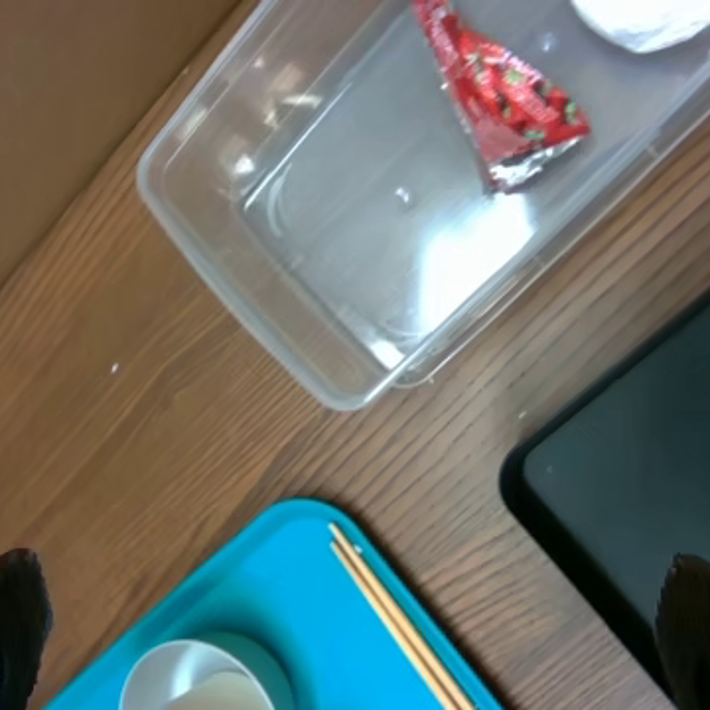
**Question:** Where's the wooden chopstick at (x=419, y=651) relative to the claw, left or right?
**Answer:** Right for the wooden chopstick at (x=419, y=651).

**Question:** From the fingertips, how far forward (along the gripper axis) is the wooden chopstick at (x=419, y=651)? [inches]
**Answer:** The wooden chopstick at (x=419, y=651): 8 in.

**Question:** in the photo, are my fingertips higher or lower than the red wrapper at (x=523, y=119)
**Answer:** In the photo, the fingertips appear lower than the red wrapper at (x=523, y=119).

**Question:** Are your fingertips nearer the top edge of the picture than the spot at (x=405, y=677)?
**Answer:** Yes.

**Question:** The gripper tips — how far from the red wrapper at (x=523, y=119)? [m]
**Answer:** That's about 0.33 m.

